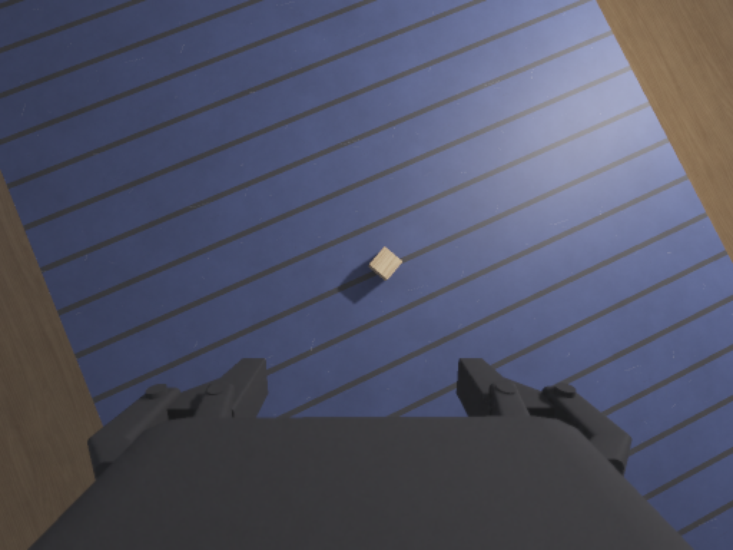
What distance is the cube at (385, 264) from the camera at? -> 12.7 inches
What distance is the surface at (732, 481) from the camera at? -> 13.7 inches
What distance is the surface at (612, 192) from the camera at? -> 14.5 inches
